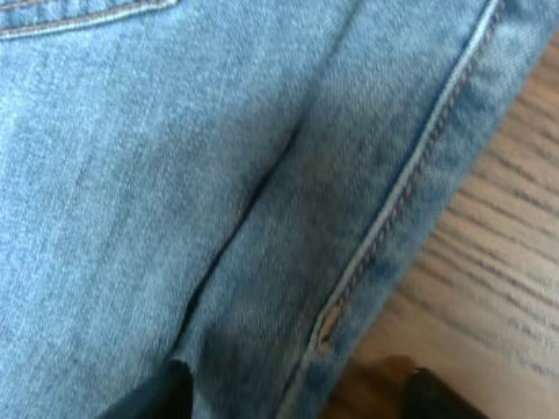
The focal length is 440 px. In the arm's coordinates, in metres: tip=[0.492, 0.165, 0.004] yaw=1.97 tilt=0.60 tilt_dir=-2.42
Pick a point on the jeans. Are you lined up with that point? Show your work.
Jeans: at (171, 155)
Spot straight below the gripper: (301, 381)
Error right in the picture ≈ -0.032 m
Error up in the picture ≈ 0.054 m
Picture right, in the arm's axes = (cos(yaw), sin(yaw)) = (cos(1.97), sin(1.97)) = (-0.389, 0.921)
Picture up, in the arm's axes = (-sin(yaw), cos(yaw)) = (-0.921, -0.389)
Move = error right * picture right + error up * picture up = -0.032 * (-0.389, 0.921) + 0.054 * (-0.921, -0.389) = (-0.037, -0.050) m
Target = tip + move = (0.492, 0.165) + (-0.037, -0.050) = (0.455, 0.115) m
Distance to move = sqrt((-0.037)^2 + (-0.050)^2) = 0.062 m
Lined up (within 0.02 m)? 0.062 >= 0.02, so no
